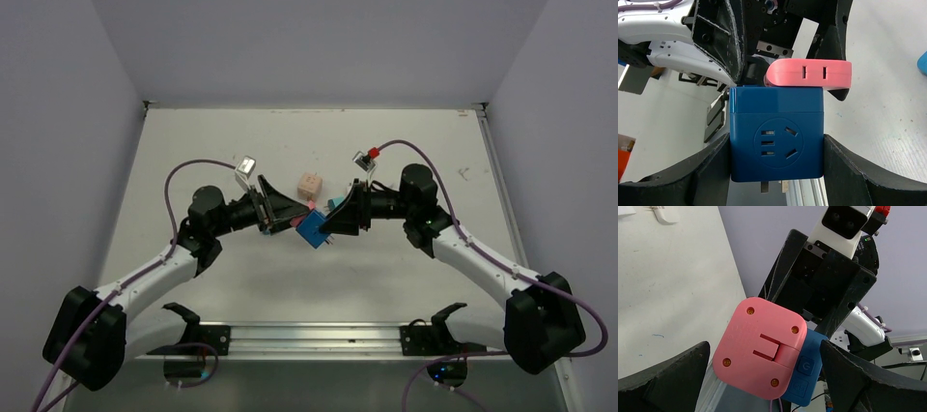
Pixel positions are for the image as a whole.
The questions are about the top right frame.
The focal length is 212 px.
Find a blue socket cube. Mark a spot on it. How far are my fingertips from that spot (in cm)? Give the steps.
Where the fingertips would meet: pixel (777, 138), depth ≈ 14.9 cm
Blue socket cube: pixel (776, 142), depth ≈ 12.8 cm
Forward = object depth - fingertip depth = 12.8 - 14.9 = -2.1 cm
Right of the fingertips ≈ 0.0 cm
Down from the fingertips ≈ 0.0 cm
Distance = √(forward² + right² + down²) = √((-2.1)² + 0.0² + 0.0²) = 2.1 cm
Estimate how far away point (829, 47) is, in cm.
19.6
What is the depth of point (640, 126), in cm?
232.6
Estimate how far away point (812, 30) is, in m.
0.599
